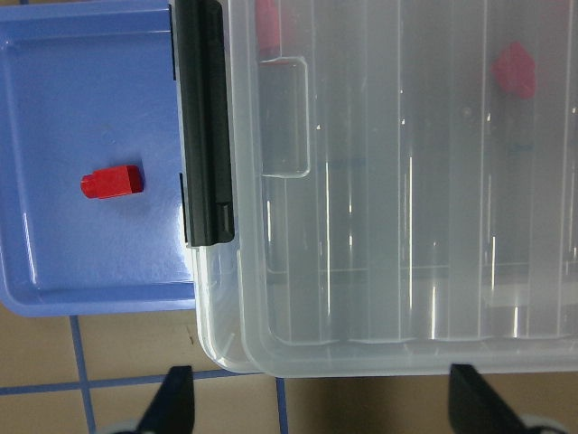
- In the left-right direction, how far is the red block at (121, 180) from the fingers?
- 19.6 cm left.
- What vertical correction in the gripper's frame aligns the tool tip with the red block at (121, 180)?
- 6.8 cm up.
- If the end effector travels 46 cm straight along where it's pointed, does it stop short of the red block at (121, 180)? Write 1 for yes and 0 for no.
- 0
